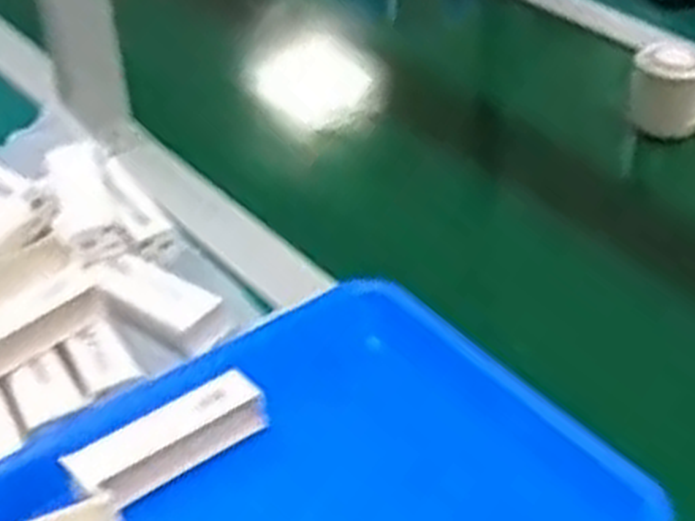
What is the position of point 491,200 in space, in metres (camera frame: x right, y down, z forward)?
(0.160, -0.067, 1.230)

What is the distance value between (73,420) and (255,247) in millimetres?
353

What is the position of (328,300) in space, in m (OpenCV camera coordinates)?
(-0.011, 0.023, 0.658)

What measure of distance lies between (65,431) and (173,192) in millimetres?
337

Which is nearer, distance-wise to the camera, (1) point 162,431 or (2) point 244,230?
(1) point 162,431

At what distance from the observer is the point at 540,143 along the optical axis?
115.6 centimetres

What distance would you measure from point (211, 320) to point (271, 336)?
0.05 m

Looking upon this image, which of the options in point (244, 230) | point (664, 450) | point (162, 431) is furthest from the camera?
point (244, 230)

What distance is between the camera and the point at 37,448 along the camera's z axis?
591 mm

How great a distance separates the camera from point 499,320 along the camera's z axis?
1.28 m

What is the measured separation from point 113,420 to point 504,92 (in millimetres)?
673

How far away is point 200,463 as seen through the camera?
0.60 m

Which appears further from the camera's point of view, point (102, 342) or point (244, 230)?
point (244, 230)

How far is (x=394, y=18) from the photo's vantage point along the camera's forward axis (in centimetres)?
116.8

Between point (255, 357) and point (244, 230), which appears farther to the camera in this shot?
point (244, 230)

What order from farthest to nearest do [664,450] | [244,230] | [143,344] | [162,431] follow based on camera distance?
1. [244,230]
2. [664,450]
3. [143,344]
4. [162,431]

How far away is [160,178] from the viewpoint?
895mm

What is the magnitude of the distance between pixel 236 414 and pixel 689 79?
0.44m

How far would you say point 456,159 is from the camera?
4.114 feet

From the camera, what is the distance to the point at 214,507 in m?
0.60

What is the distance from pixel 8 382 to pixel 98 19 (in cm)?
32.5

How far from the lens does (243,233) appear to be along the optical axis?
3.066 feet

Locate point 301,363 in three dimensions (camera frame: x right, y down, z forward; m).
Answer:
(-0.025, 0.058, 0.636)
